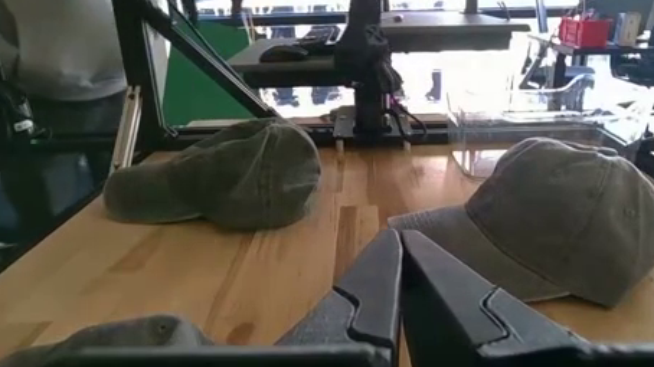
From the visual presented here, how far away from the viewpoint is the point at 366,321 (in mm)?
64

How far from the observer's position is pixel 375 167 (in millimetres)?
678

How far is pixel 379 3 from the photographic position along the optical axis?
69.9 cm

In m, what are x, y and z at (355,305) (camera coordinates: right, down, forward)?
(0.004, 0.018, 0.068)

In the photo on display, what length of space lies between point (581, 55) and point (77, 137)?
2.472m

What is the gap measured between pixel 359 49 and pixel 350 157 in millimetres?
165

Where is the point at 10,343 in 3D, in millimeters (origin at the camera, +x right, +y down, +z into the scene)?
(-238, 121, 372)

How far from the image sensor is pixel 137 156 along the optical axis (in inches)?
30.67

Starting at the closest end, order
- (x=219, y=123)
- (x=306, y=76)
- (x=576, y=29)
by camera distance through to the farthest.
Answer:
(x=219, y=123) → (x=306, y=76) → (x=576, y=29)

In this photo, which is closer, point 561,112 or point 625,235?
point 625,235

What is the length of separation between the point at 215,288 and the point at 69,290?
132 millimetres

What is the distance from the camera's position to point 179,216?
553 mm

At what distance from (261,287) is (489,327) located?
0.372 m

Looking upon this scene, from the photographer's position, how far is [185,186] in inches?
21.59

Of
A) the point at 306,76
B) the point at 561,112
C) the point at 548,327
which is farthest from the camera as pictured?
the point at 306,76

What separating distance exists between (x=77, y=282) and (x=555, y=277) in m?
0.421

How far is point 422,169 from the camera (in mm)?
661

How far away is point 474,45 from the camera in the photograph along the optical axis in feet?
3.834

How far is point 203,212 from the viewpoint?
0.544 m

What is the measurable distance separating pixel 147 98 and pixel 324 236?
43.9 cm

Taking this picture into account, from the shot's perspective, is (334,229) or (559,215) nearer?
(559,215)

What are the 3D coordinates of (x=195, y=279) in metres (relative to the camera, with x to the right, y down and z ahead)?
(-0.119, 0.088, 0.437)

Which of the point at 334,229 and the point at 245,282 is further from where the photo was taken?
the point at 334,229
